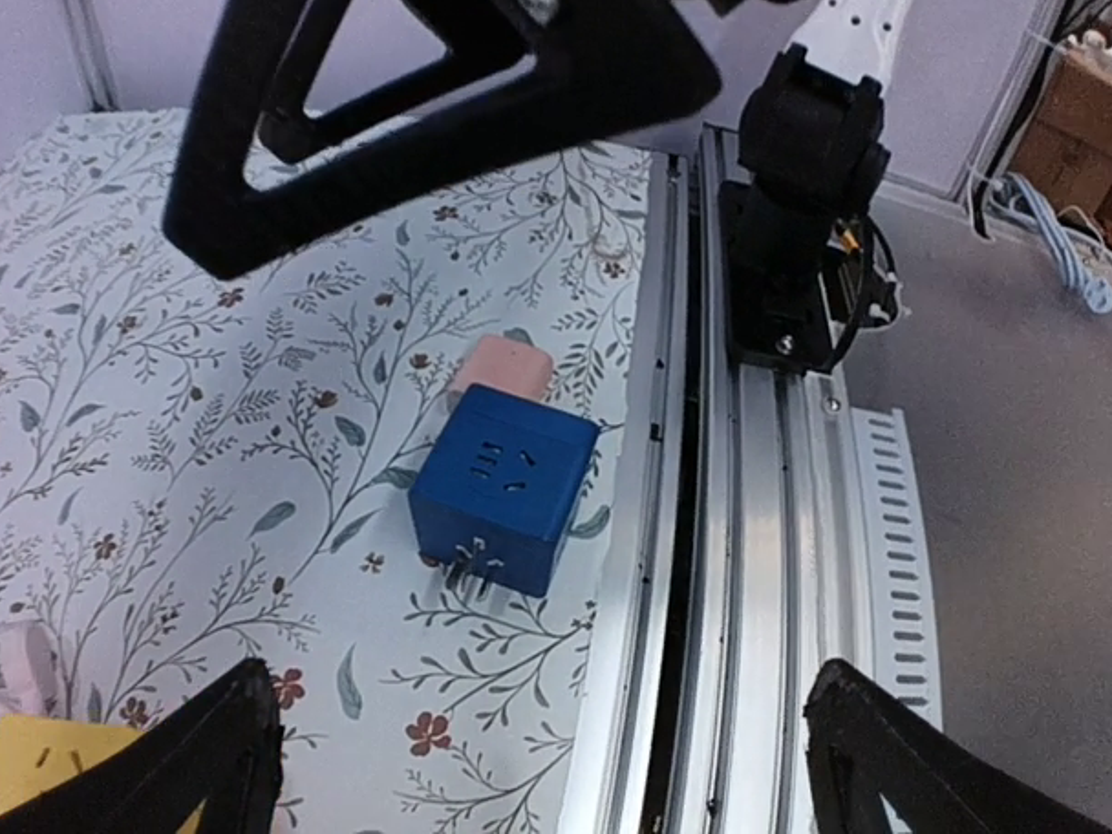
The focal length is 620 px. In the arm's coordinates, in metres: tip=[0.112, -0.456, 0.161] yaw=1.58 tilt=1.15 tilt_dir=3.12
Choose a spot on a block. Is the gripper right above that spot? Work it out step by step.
Block: pixel (496, 491)
Going straight down, the gripper lands at: (509, 781)
Offset right in the picture ~ -0.011 m
Offset up in the picture ~ 0.099 m
Picture right, in the arm's axes = (cos(yaw), sin(yaw)) = (cos(1.58), sin(1.58)) = (-0.009, 1.000)
Picture up, in the arm's axes = (-sin(yaw), cos(yaw)) = (-1.000, -0.009)
Move = offset right * picture right + offset up * picture up = -0.011 * (-0.009, 1.000) + 0.099 * (-1.000, -0.009) = (-0.099, -0.012) m
Goal = tip + move = (0.112, -0.456) + (-0.099, -0.012) = (0.013, -0.468) m
Length of the move = sqrt((-0.099)**2 + (-0.012)**2) = 0.100 m
Lined up (within 0.02 m)? 0.100 >= 0.02, so no
